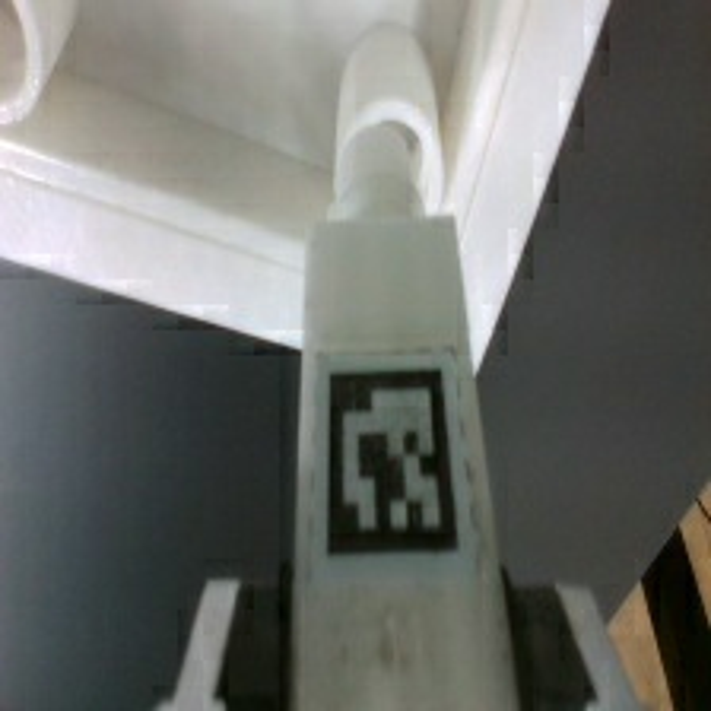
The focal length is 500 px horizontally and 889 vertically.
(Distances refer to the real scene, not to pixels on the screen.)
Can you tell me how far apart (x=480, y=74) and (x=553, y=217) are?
6.8 cm

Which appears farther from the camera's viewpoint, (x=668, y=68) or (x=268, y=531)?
(x=268, y=531)

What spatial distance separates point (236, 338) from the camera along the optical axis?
0.219 metres

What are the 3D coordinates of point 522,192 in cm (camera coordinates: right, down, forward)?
(5.0, -2.8, 15.6)

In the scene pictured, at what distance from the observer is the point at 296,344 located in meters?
0.179

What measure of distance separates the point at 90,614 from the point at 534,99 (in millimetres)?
307

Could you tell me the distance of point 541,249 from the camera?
20.0cm

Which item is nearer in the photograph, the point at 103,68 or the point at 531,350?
the point at 103,68

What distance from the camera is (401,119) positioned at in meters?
0.148

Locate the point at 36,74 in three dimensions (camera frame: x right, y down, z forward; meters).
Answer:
(-0.089, -0.043, 0.138)

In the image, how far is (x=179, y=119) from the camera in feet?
0.565

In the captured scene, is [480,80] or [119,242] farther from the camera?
[119,242]

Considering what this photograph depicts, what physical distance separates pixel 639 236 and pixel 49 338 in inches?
9.70

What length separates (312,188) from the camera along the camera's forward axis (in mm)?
176

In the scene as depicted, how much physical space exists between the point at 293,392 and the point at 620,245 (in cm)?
14.3

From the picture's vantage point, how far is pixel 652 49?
0.167 meters

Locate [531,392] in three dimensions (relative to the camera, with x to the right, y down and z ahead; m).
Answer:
(0.080, 0.011, 0.234)

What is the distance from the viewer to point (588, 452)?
25.1 cm

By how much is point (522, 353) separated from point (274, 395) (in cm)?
11.3

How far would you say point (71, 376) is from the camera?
8.97 inches

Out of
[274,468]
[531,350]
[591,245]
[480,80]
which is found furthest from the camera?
[274,468]

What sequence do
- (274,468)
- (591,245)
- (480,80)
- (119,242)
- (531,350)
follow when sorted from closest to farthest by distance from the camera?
1. (480,80)
2. (119,242)
3. (591,245)
4. (531,350)
5. (274,468)
